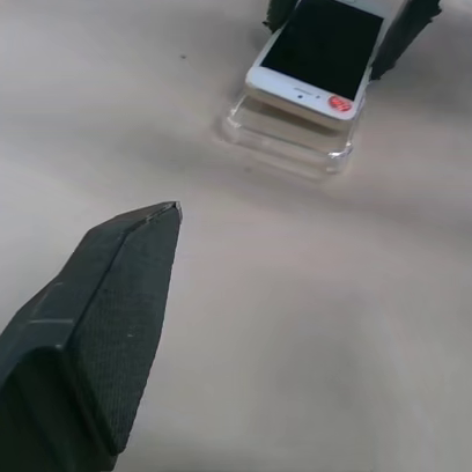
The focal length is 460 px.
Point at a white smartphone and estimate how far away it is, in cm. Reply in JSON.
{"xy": [312, 66], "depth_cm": 22.6}
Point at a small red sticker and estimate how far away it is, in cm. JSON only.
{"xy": [340, 104], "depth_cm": 21.2}
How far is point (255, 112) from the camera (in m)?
0.215
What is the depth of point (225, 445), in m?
0.114
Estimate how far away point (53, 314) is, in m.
0.060
